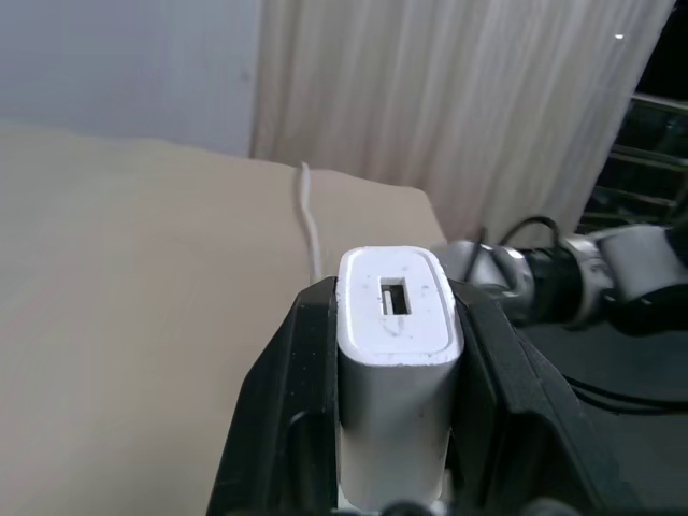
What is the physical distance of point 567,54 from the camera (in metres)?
1.518

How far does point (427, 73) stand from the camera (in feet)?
5.186

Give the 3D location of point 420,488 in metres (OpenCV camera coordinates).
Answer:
(0.016, 0.048, 0.087)

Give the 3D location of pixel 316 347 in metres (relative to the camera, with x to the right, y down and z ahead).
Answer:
(-0.004, 0.014, 0.068)

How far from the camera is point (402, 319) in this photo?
0.246ft

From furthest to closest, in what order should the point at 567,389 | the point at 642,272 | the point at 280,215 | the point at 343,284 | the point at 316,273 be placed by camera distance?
the point at 280,215
the point at 316,273
the point at 642,272
the point at 343,284
the point at 567,389

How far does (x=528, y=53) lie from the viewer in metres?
1.520

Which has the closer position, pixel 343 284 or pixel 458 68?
pixel 343 284

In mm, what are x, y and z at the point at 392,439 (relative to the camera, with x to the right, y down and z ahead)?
(9, 33, 78)

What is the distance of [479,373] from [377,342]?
1.7 cm

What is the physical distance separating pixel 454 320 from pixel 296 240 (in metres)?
0.408

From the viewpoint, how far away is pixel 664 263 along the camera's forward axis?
26.6 centimetres

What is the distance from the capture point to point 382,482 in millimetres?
86

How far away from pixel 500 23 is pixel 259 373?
1.723 m

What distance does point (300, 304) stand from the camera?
3.14 inches

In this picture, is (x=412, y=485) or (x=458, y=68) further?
(x=458, y=68)

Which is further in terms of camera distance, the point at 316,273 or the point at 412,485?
the point at 316,273

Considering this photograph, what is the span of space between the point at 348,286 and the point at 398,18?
164.8cm

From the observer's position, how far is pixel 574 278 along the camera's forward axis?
287mm

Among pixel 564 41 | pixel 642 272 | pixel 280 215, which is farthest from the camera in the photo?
pixel 564 41

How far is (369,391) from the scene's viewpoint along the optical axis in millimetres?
71

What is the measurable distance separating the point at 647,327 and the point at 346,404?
0.917 feet

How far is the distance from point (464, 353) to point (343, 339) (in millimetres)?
20
